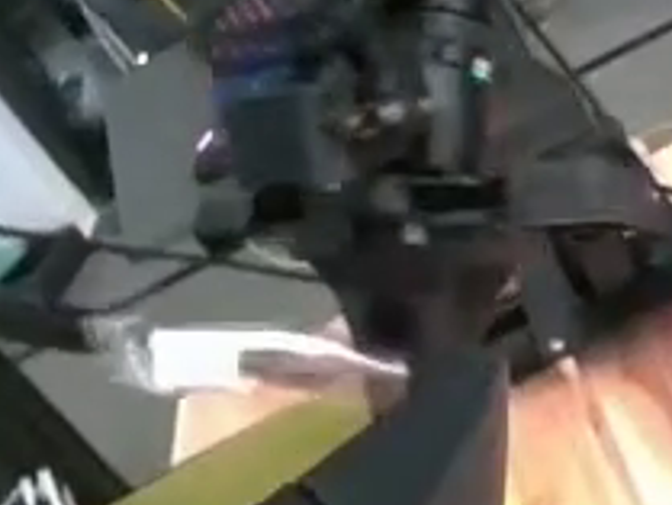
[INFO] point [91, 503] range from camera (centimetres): 71.1
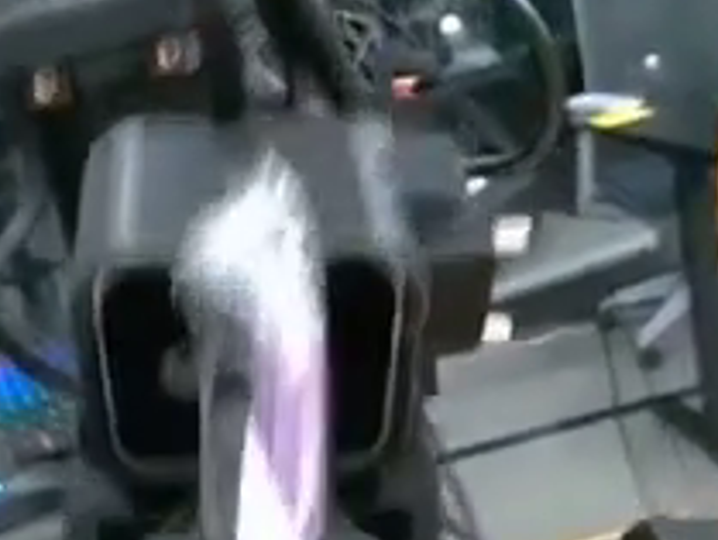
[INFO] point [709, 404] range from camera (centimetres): 283.1
